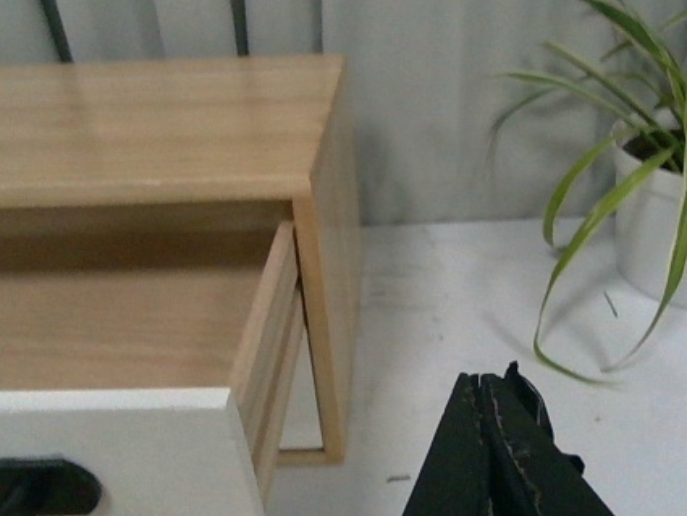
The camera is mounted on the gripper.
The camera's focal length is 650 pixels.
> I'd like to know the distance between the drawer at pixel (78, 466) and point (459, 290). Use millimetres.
432 mm.
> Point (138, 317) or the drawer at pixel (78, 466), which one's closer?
The drawer at pixel (78, 466).
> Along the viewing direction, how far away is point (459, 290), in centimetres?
61.4 cm.
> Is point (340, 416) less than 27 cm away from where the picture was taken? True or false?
False.
